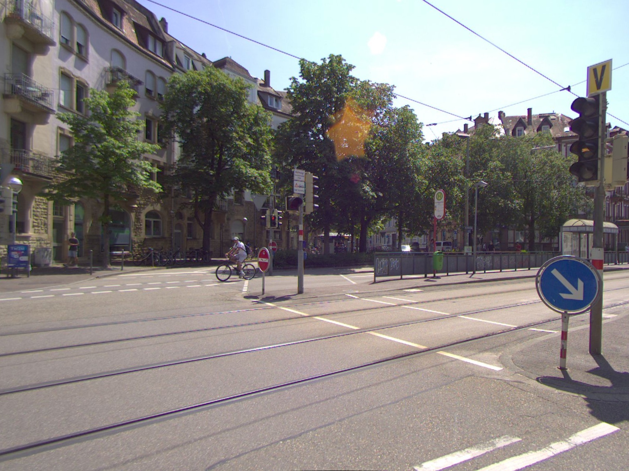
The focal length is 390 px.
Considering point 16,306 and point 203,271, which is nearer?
point 16,306

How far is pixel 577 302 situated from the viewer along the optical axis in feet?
14.0

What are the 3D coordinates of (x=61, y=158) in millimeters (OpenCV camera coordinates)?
(-12456, -3636, 20014)

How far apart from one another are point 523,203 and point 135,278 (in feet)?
119

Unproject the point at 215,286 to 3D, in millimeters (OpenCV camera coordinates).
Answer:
(-3132, 1571, 12562)

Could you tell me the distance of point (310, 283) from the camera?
1318 cm

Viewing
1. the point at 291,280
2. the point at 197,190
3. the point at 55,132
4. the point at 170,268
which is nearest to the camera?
the point at 291,280

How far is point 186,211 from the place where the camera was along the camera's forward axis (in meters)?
34.9

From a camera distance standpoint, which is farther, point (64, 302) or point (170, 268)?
point (170, 268)

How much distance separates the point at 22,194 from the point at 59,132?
176 inches

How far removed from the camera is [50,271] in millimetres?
17743

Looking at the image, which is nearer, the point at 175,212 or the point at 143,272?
the point at 143,272

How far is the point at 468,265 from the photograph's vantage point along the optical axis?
56.9 feet

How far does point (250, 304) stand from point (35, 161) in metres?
18.8

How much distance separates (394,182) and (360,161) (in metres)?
2.92

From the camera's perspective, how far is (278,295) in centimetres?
1025

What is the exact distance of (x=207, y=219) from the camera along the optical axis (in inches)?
1256

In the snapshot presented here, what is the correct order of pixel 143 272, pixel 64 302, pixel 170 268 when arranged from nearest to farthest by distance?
pixel 64 302, pixel 143 272, pixel 170 268

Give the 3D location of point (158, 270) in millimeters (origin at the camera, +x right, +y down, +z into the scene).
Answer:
(-7489, 1639, 19185)

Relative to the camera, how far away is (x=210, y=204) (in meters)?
32.1

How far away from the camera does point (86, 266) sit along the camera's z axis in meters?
20.4

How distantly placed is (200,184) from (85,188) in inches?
473

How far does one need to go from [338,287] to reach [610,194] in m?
59.2
